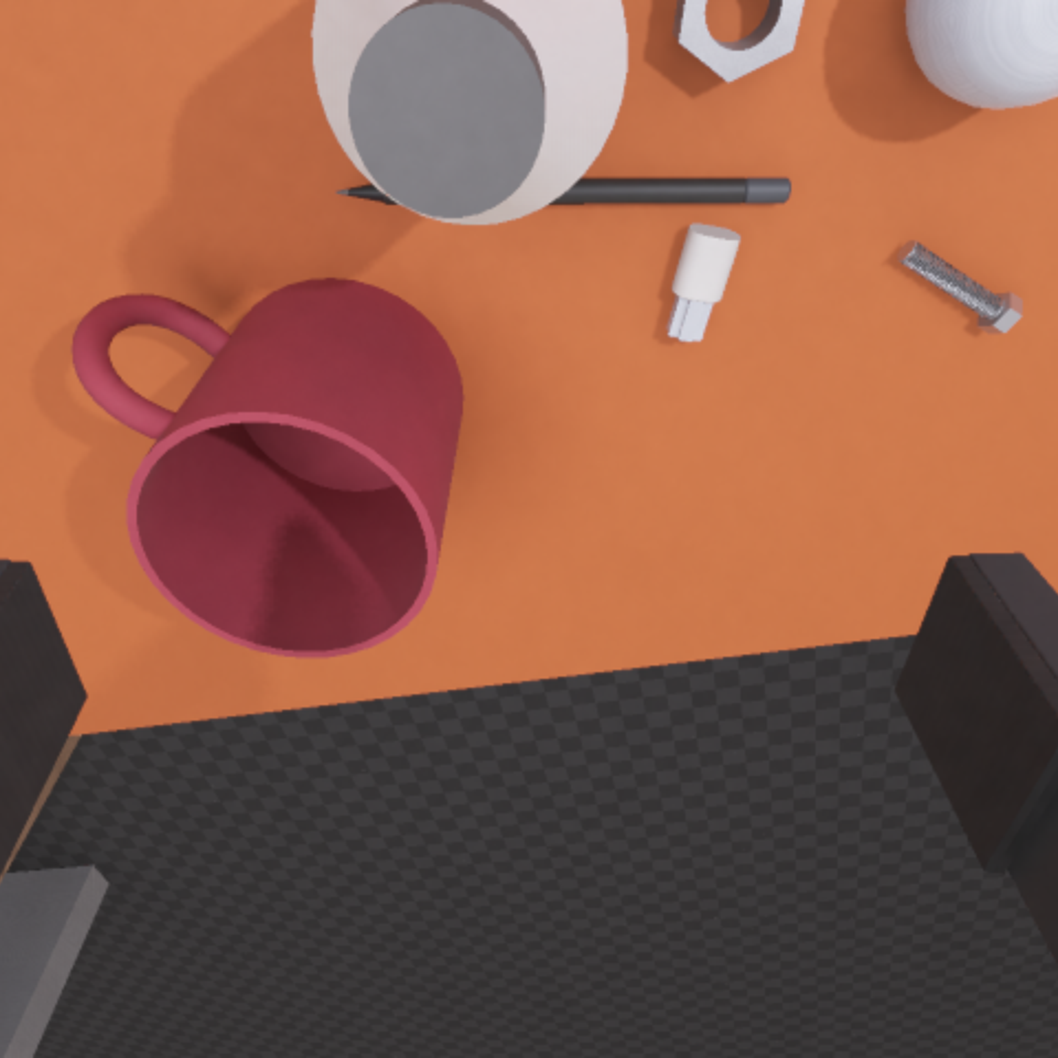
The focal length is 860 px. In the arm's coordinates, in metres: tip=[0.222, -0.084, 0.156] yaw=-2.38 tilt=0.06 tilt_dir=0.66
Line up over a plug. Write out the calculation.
Plug: at (699, 278)
Where the gripper would land: (529, 139)
Gap right in the image ≈ 0.058 m
Gap up in the image ≈ -0.040 m
Image right, in the arm's axes = (cos(yaw), sin(yaw)) = (cos(-2.38), sin(-2.38)) = (-0.724, -0.690)
Image up, in the arm's axes = (-sin(yaw), cos(yaw)) = (0.690, -0.724)
Move = gap right × image right + gap up × image up = 0.058 × (-0.724, -0.690) + (-0.040) × (0.690, -0.724) = (-0.070, -0.011) m
New position = tip + move = (0.222, -0.084) + (-0.070, -0.011) = (0.152, -0.095) m
Distance to move = √((-0.070)² + (-0.011)²) = 0.071 m
Lined up before moving (within 0.02 m)? 0.071 ≥ 0.02, so no
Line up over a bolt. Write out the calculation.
Bolt: at (964, 289)
Where the gripper would land: (529, 139)
Gap right in the image ≈ 0.147 m
Gap up in the image ≈ -0.043 m
Image right, in the arm's axes = (cos(yaw), sin(yaw)) = (cos(-2.38), sin(-2.38)) = (-0.724, -0.690)
Image up, in the arm's axes = (-sin(yaw), cos(yaw)) = (0.690, -0.724)
Move = gap right × image right + gap up × image up = 0.147 × (-0.724, -0.690) + (-0.043) × (0.690, -0.724) = (-0.136, -0.070) m
New position = tip + move = (0.222, -0.084) + (-0.136, -0.070) = (0.086, -0.154) m
Distance to move = √((-0.136)² + (-0.070)²) = 0.153 m
Lined up before moving (within 0.02 m)? 0.153 ≥ 0.02, so no
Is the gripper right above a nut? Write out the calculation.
Nut: at (743, 49)
Where the gripper would land: (529, 139)
Gap right in the image ≈ 0.059 m
Gap up in the image ≈ 0.028 m
Image right, in the arm's axes = (cos(yaw), sin(yaw)) = (cos(-2.38), sin(-2.38)) = (-0.724, -0.690)
Image up, in the arm's axes = (-sin(yaw), cos(yaw)) = (0.690, -0.724)
Move = gap right × image right + gap up × image up = 0.059 × (-0.724, -0.690) + 0.028 × (0.690, -0.724) = (-0.023, -0.061) m
New position = tip + move = (0.222, -0.084) + (-0.023, -0.061) = (0.199, -0.145) m
Distance to move = √((-0.023)² + (-0.061)²) = 0.065 m
Lined up (within 0.02 m)? 0.065 ≥ 0.02, so no
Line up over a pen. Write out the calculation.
Pen: at (649, 190)
Where the gripper would land: (529, 139)
Gap right in the image ≈ 0.039 m
Gap up in the image ≈ -0.013 m
Image right, in the arm's axes = (cos(yaw), sin(yaw)) = (cos(-2.38), sin(-2.38)) = (-0.724, -0.690)
Image up, in the arm's axes = (-sin(yaw), cos(yaw)) = (0.690, -0.724)
Move = gap right × image right + gap up × image up = 0.039 × (-0.724, -0.690) + (-0.013) × (0.690, -0.724) = (-0.037, -0.017) m
New position = tip + move = (0.222, -0.084) + (-0.037, -0.017) = (0.185, -0.101) m
Distance to move = √((-0.037)² + (-0.017)²) = 0.041 m
Lined up before moving (within 0.02 m)? 0.041 ≥ 0.02, so no
